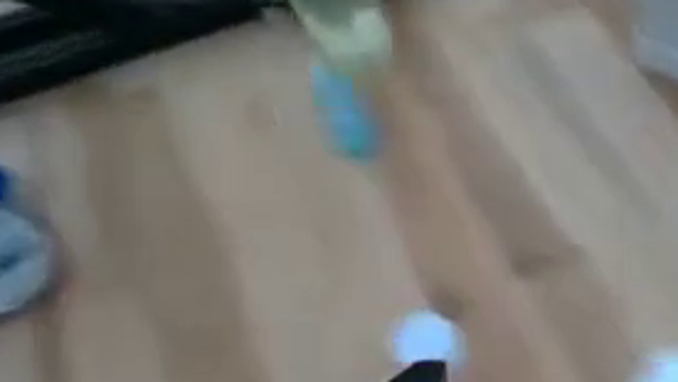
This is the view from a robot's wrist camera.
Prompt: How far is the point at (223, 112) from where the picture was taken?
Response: Approx. 54.2 centimetres

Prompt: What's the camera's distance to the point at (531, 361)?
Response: Approx. 36.5 centimetres

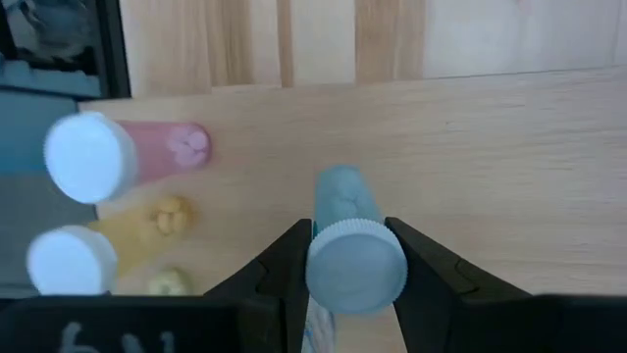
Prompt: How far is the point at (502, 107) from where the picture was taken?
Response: Approx. 13.1 centimetres

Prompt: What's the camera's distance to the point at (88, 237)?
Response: Approx. 10.1 centimetres

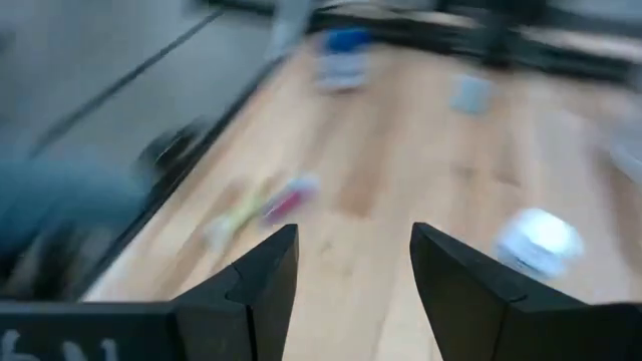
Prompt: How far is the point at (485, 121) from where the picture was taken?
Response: Approx. 48.4 centimetres

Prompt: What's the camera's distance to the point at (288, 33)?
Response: Approx. 61.1 centimetres

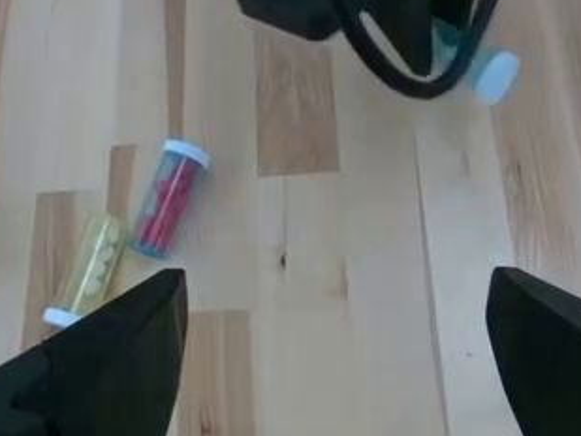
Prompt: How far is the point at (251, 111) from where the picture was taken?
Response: Approx. 35.9 centimetres

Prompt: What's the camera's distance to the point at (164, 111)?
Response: Approx. 36.4 centimetres

